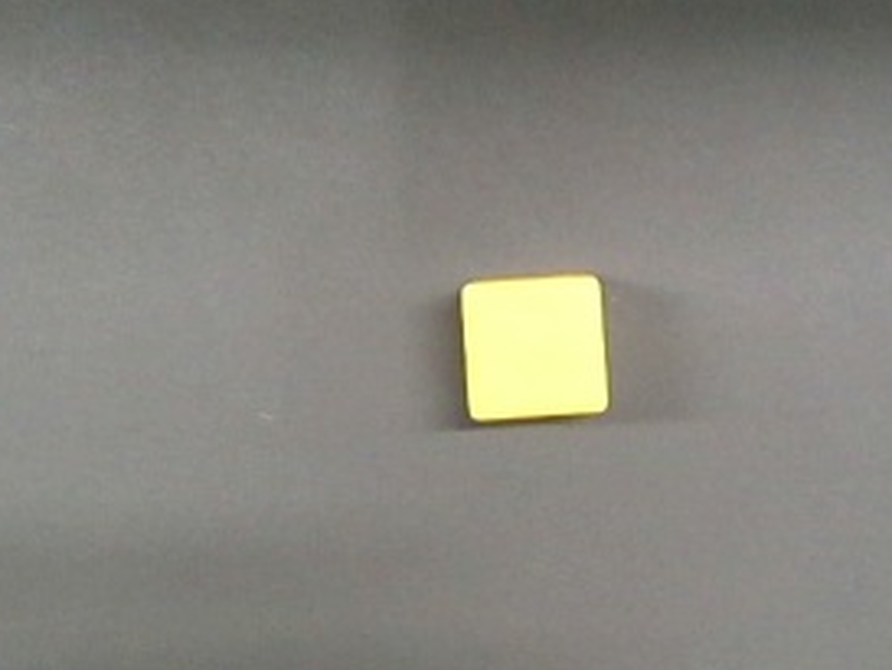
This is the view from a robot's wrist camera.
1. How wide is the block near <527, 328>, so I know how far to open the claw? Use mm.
Approx. 51 mm.
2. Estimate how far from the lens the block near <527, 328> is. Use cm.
Approx. 46.0 cm.
